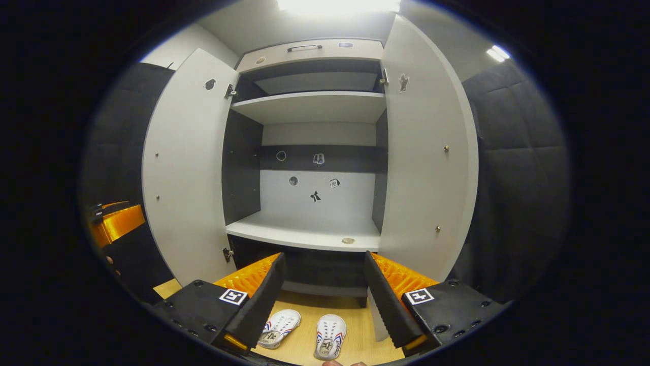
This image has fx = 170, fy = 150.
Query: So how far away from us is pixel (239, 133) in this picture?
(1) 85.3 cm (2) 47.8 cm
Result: (2) 47.8 cm
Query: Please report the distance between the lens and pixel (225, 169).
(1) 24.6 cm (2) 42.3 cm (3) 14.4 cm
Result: (2) 42.3 cm
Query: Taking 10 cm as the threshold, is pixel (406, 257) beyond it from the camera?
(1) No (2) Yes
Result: (2) Yes
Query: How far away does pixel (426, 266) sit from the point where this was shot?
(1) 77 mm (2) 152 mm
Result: (2) 152 mm
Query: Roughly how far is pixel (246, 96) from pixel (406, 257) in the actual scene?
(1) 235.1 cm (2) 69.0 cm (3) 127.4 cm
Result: (2) 69.0 cm
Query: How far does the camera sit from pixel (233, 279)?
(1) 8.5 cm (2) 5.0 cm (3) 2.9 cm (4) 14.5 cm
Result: (1) 8.5 cm
